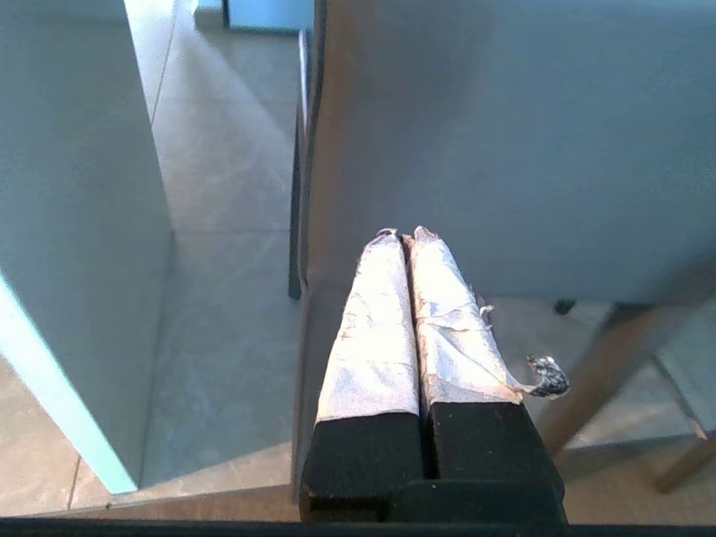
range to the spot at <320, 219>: 33.9 cm
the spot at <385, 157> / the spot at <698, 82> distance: 18.0 cm
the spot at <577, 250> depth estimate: 37.2 cm
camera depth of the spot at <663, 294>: 42.4 cm
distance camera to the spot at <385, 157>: 29.9 cm
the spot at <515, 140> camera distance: 29.4 cm
